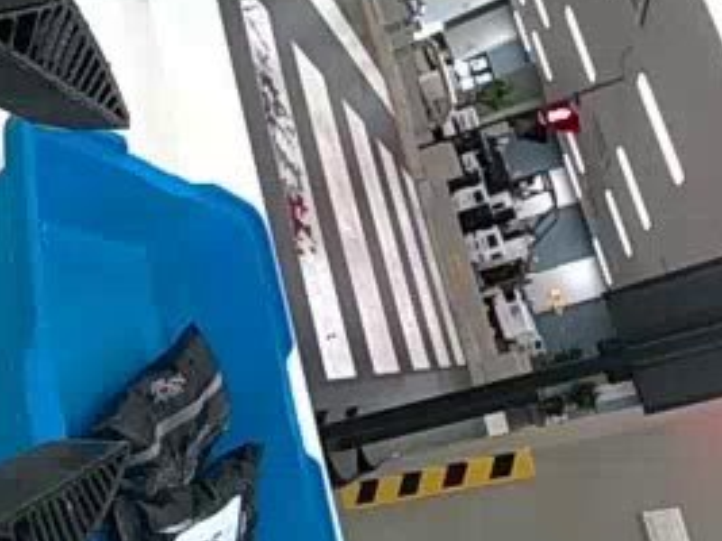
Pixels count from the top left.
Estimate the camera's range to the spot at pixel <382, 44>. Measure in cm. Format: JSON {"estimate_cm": 746.9}
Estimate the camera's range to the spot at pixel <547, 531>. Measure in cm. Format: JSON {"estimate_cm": 218.3}
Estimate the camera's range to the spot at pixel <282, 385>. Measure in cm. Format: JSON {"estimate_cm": 44.0}
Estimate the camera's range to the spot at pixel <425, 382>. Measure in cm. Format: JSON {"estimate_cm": 451.2}
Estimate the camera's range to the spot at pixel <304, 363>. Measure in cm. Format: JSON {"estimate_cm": 252.0}
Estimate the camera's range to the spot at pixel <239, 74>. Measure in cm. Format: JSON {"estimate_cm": 283.9}
